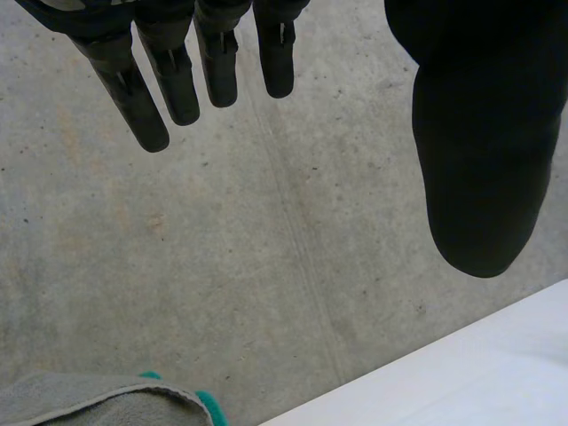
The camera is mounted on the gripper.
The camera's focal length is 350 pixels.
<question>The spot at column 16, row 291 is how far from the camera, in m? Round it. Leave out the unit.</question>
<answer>0.56</answer>
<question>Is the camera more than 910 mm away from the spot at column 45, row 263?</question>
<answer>No.</answer>
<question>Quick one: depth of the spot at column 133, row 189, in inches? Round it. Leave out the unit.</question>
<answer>25</answer>
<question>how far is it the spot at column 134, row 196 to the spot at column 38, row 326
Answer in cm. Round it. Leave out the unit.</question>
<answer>26</answer>
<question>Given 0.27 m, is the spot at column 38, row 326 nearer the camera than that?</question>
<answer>No.</answer>
